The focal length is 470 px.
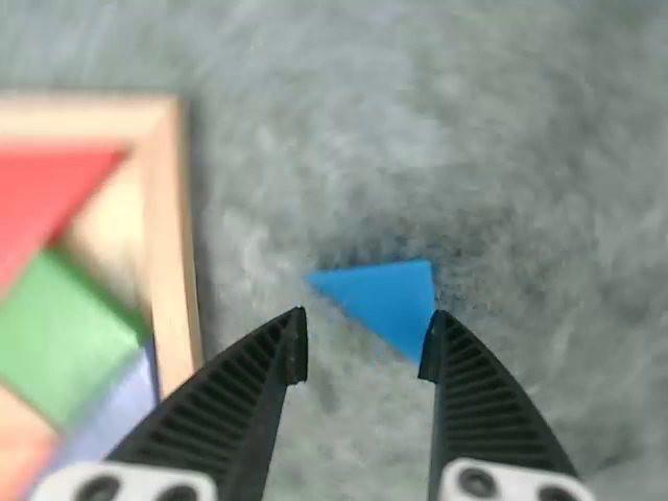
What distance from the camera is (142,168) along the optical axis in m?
0.123

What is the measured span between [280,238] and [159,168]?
0.037 m

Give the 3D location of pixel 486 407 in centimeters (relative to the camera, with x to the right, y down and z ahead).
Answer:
(3.0, 3.1, 9.1)

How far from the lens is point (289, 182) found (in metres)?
0.132

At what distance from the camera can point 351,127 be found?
0.130 meters

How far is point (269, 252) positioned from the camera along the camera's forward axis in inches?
5.32

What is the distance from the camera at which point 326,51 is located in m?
0.128

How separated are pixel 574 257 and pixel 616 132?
3.5 centimetres

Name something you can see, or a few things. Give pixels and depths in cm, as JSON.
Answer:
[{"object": "blue triangle", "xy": [385, 297], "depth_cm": 12.5}]

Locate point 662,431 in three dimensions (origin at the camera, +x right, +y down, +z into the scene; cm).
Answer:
(9.9, 5.5, 13.9)

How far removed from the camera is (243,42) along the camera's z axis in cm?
12.8

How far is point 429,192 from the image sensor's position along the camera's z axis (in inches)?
5.19

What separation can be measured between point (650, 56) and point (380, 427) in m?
0.127

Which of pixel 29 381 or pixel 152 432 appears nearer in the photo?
pixel 152 432

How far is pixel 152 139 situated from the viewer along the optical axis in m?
0.122

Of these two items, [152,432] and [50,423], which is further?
[50,423]

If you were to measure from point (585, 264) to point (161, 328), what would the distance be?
0.118m
